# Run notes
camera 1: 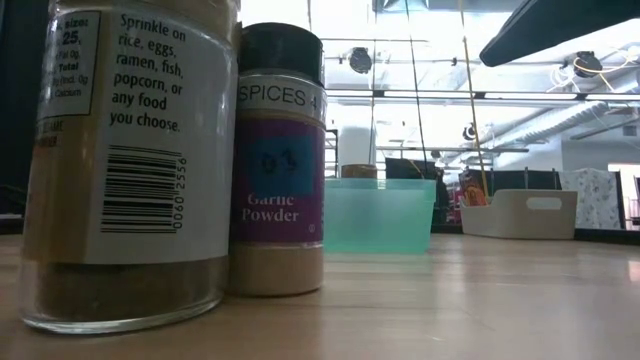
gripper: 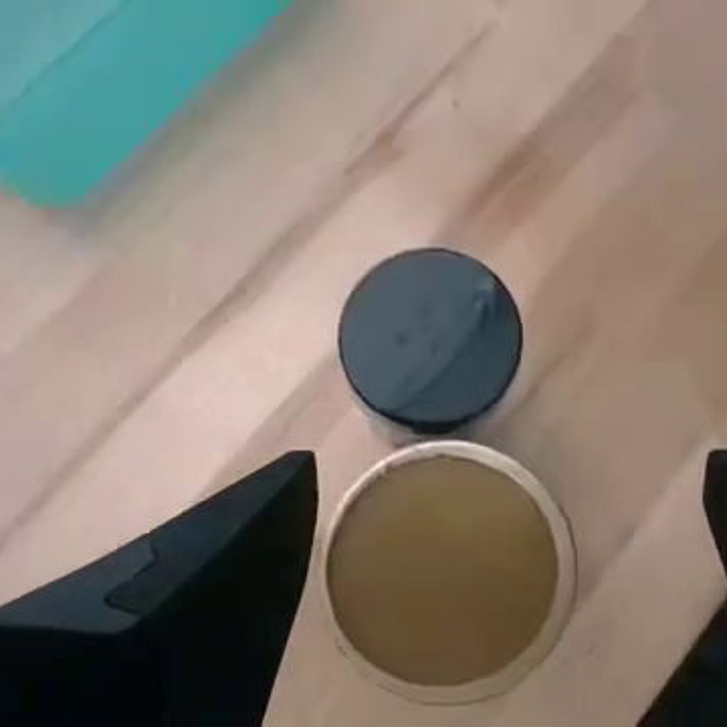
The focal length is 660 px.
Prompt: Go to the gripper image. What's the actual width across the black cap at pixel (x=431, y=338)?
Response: approx. 44mm

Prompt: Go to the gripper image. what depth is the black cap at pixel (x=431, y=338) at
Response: approx. 156mm

